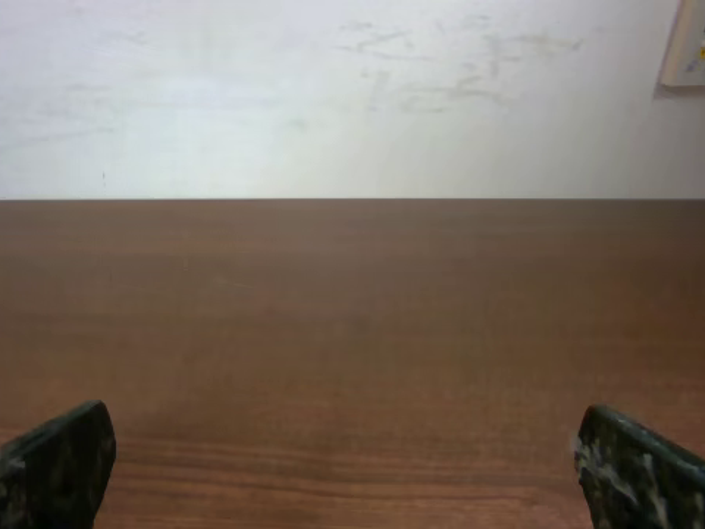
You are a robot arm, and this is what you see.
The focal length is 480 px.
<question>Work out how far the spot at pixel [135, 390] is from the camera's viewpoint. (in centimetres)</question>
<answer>33.9 cm</answer>
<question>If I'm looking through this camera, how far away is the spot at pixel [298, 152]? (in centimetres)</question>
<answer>60.7 cm</answer>
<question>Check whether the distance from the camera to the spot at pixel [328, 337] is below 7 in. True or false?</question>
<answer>false</answer>
